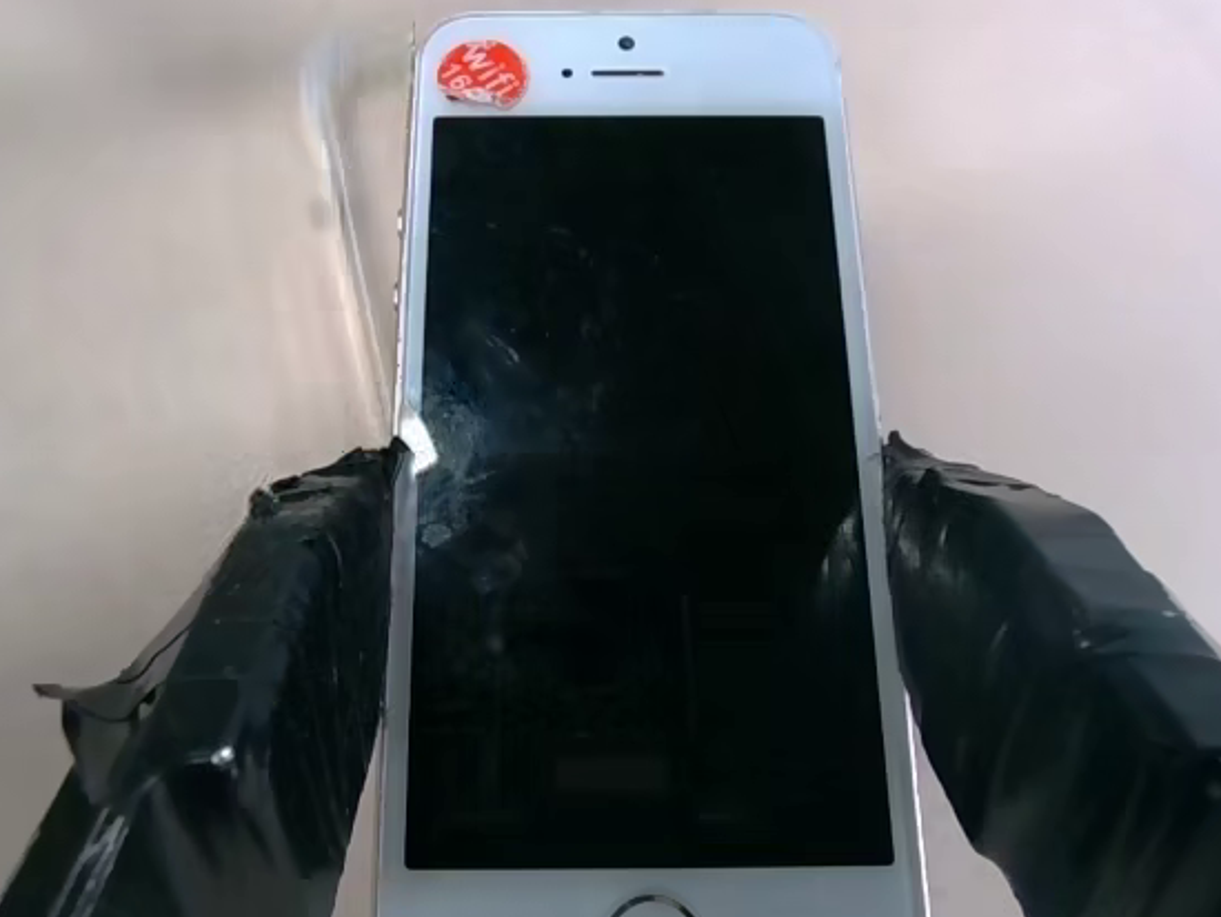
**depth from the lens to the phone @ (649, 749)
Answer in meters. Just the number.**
0.089

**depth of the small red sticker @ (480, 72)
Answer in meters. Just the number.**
0.114

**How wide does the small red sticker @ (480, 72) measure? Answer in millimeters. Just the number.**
12

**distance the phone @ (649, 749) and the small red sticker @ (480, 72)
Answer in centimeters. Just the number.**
8.5

